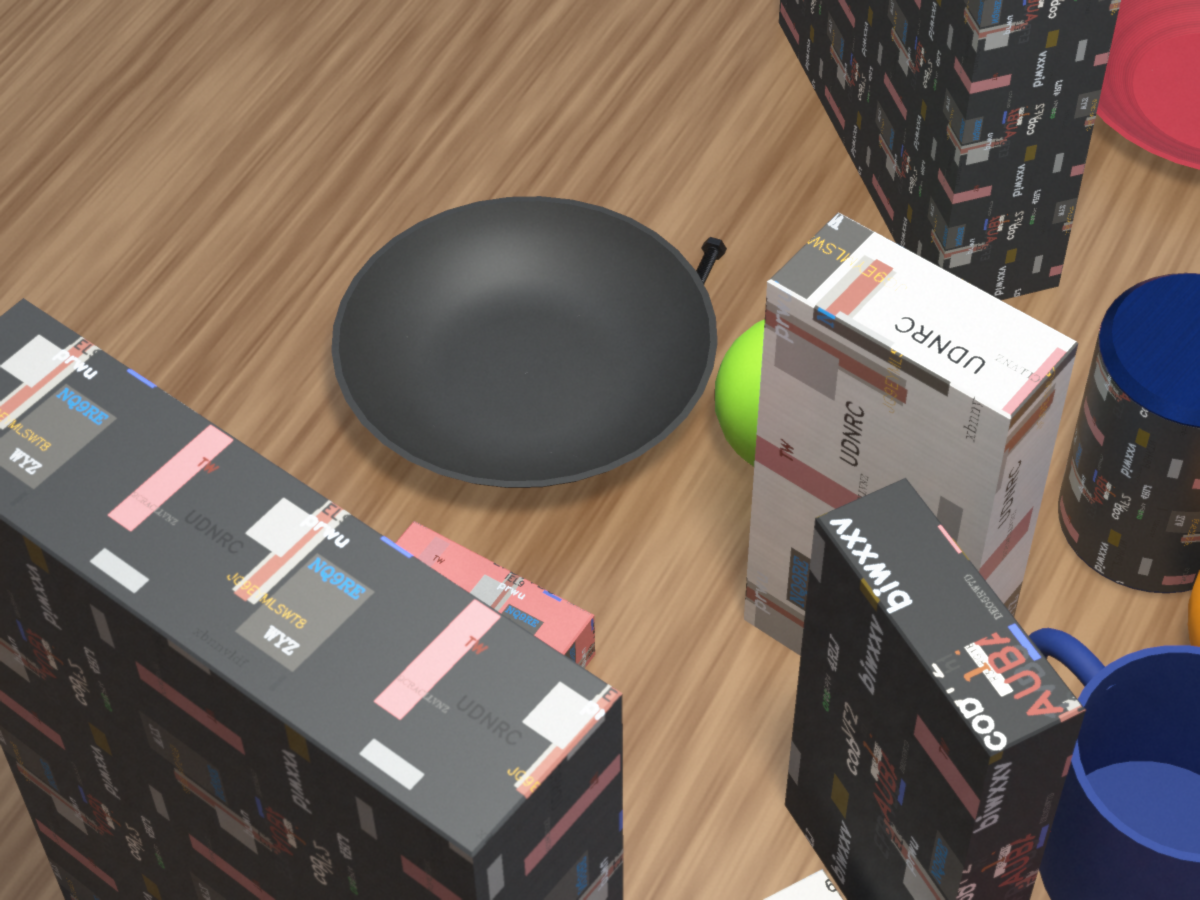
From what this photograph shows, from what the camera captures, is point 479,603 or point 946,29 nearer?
point 479,603

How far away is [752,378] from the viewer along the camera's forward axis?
887 mm

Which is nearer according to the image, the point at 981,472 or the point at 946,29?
the point at 981,472

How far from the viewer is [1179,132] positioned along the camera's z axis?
41.02 inches

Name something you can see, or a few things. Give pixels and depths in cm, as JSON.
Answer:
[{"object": "box", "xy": [893, 409], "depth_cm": 73.2}, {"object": "mug", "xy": [1129, 776], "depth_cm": 83.5}]

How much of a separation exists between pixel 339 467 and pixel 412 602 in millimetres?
379

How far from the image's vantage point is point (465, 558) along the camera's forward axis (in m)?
0.868

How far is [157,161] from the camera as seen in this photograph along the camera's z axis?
1043 mm

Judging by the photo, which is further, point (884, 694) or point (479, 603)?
point (884, 694)

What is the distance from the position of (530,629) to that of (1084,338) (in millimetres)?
286

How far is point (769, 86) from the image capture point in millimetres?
1069

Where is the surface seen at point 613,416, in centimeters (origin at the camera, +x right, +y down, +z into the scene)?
(0.6, -1.4, 94.2)

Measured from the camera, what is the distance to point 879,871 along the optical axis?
0.765 m

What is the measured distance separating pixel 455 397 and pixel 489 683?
413 millimetres

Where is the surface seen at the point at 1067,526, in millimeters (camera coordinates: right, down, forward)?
(183, 30, 896)

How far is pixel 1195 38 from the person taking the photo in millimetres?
1081

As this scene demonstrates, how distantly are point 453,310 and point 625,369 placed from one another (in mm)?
80

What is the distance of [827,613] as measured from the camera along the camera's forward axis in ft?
2.352
